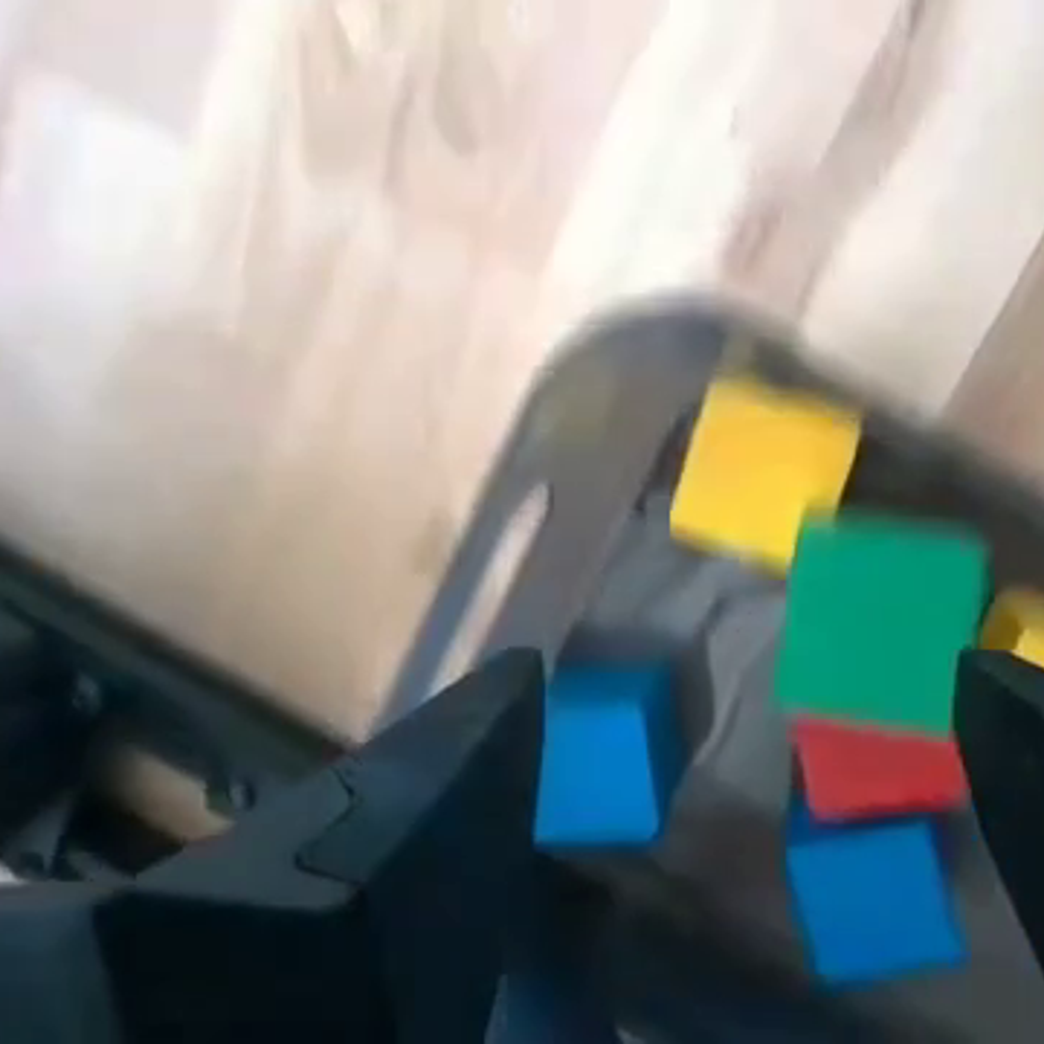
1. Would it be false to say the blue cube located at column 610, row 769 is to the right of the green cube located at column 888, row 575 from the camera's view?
yes
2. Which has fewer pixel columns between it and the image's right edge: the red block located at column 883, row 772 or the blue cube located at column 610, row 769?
the red block
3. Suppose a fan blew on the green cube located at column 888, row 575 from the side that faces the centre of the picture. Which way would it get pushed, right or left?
right
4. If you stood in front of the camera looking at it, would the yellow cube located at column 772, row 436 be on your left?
yes
